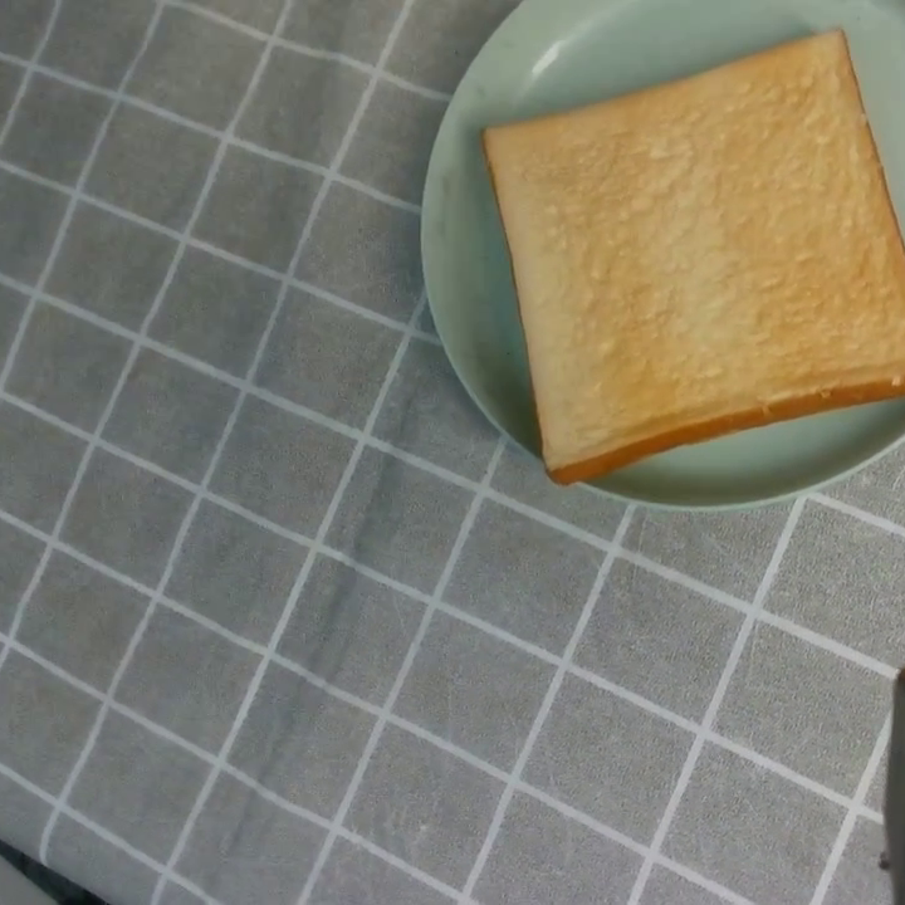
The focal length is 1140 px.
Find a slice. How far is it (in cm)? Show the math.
Pixel: (720, 303)
Endpoints: (520, 310), (890, 206)
Span in the image = √((890 - 520)² + (310 - 206)²) = 384 px
Physical span ≈ 10.8 cm
Depth = focal length · physical span / span in the image = 1140 · 10.8 / 384 = 32.1 cm
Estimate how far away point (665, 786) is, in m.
0.345
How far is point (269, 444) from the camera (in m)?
0.394
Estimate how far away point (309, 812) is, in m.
0.373
